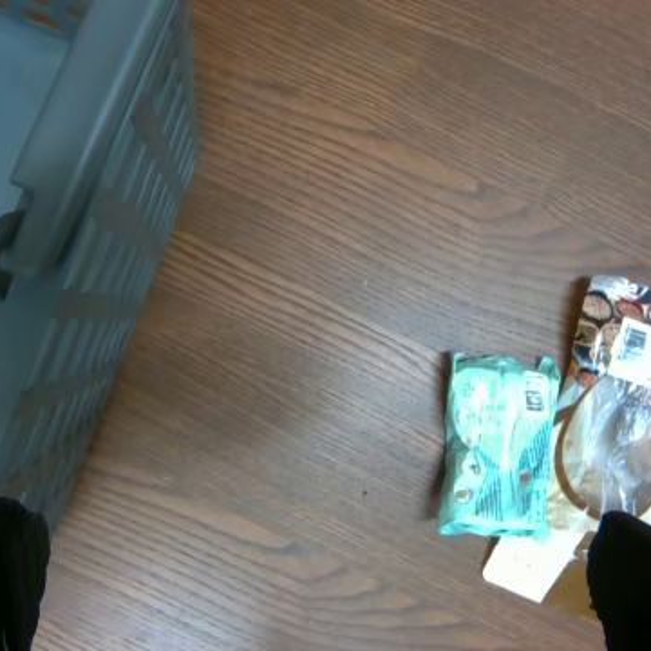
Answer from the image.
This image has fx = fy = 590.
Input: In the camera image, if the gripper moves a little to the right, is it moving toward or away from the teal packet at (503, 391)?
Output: toward
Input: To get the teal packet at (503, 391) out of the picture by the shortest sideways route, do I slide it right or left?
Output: right
